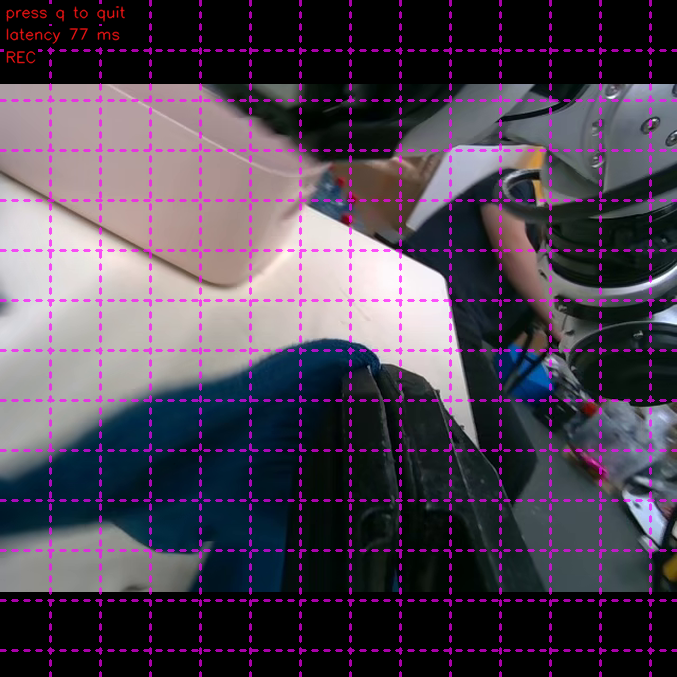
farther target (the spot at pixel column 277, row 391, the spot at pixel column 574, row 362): spot at pixel column 574, row 362
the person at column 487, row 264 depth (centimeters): 100.8
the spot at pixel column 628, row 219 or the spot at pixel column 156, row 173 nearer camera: spot at pixel column 628, row 219
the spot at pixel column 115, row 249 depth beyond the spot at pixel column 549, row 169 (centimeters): 12.8
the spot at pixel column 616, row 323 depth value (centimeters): 20.4
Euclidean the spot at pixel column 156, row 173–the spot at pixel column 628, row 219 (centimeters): 25.9
